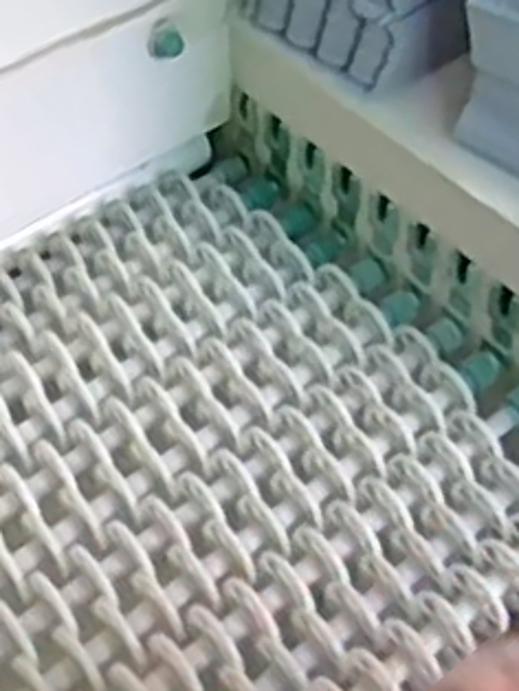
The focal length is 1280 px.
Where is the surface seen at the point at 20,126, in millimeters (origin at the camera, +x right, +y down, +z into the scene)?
(-156, -143, 837)

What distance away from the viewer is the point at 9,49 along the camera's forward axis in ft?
2.519

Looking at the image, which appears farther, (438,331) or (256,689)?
(438,331)

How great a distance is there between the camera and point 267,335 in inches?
31.05

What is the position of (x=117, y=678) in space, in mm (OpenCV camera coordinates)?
(-68, 161, 648)

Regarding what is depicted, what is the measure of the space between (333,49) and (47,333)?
249mm

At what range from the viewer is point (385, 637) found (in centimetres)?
66.2

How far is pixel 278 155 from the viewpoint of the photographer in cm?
87.0

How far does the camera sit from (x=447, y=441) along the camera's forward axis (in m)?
0.732

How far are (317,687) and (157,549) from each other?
0.372 ft

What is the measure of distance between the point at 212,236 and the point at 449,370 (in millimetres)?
189

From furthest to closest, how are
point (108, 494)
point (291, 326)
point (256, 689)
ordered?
point (291, 326) > point (108, 494) > point (256, 689)

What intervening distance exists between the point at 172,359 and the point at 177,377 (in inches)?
0.55

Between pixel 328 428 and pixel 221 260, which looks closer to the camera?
pixel 328 428

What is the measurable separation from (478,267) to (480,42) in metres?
0.135

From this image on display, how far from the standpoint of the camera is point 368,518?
701 mm

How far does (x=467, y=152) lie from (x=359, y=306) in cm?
12.2

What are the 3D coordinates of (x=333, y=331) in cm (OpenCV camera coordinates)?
(4.5, -0.9, 79.1)

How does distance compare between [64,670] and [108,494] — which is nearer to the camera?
[64,670]

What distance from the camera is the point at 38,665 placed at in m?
0.651

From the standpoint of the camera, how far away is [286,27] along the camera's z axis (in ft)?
2.641

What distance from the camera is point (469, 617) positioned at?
66.7cm

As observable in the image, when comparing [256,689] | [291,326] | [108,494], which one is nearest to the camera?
[256,689]
